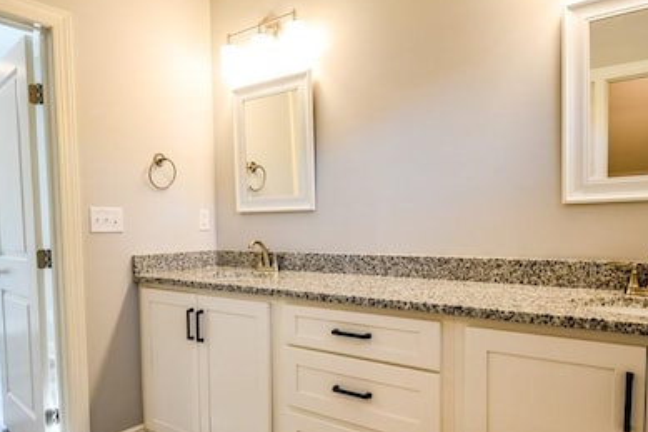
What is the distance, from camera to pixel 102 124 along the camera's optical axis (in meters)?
2.04

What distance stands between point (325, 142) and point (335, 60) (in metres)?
0.38

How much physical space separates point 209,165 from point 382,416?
1722 mm

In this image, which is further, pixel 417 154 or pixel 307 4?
pixel 307 4

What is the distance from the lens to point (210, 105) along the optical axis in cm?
258

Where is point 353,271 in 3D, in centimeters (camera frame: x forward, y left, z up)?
(207, -13, -26)

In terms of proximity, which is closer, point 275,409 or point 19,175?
point 275,409

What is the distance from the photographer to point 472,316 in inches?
49.4

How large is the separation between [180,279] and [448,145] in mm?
1287

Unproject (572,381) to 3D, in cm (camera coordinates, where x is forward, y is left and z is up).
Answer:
(113, -62, -42)

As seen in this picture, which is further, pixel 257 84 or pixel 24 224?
pixel 257 84

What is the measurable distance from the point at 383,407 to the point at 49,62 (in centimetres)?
194

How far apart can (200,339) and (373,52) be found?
58.2 inches

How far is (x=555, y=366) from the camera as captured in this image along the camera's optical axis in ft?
3.77

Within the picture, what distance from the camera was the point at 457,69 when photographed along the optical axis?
6.06 ft

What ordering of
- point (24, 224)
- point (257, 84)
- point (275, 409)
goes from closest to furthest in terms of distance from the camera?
point (275, 409)
point (24, 224)
point (257, 84)

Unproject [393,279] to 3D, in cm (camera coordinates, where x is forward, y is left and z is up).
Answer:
(188, -29, -27)

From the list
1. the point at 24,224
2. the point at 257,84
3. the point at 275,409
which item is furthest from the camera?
the point at 257,84

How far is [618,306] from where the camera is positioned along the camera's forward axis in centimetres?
132

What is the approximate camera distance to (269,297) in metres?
1.68

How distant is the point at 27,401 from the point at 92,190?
1112mm

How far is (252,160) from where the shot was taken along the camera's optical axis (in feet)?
7.92

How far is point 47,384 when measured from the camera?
1.88 m
